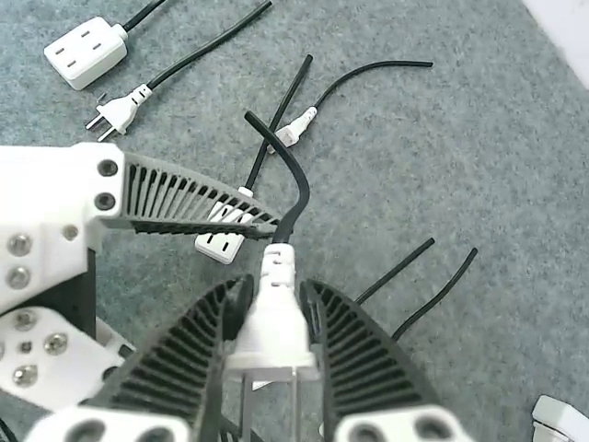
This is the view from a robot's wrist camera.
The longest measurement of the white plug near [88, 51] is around 57 mm.
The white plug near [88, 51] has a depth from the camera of 300 mm.
